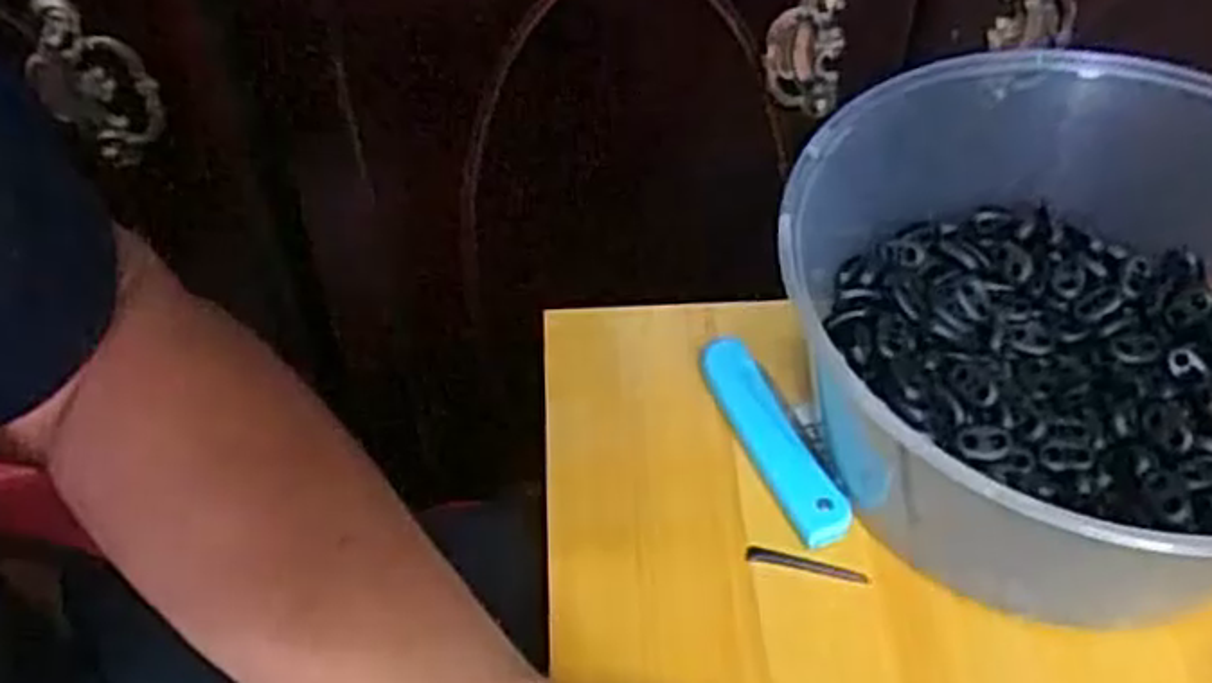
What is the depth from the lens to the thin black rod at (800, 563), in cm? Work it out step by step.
Edges: (745, 553), (869, 578)
Physical size parallel to the image plane ≈ 4.6 cm
Size in the image = √((869 - 745)² + (578 - 553)²) = 126 px
Focal length ≈ 1180 px
Depth = focal length × physical size / size in the image = 1180 × 4.6 / 126 = 43.1 cm
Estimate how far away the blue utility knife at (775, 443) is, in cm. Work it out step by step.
Edges: (709, 343), (838, 541)
Physical size parallel to the image plane ≈ 9.3 cm
Size in the image = √((838 - 709)² + (541 - 343)²) = 236 px
Depth = focal length × physical size / size in the image = 1180 × 9.3 / 236 = 46.5 cm
